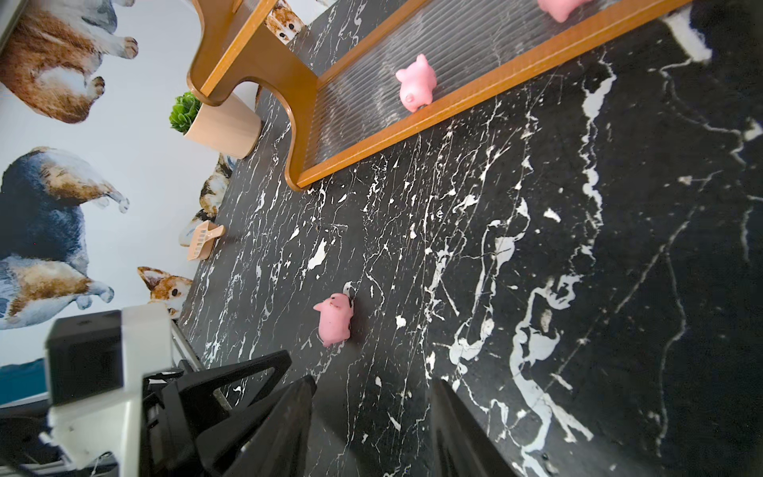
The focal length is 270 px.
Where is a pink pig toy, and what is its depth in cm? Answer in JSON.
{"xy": [417, 78], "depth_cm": 24.4}
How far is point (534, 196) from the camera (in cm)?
18.8
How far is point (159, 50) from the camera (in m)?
0.611
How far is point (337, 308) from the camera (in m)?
0.249
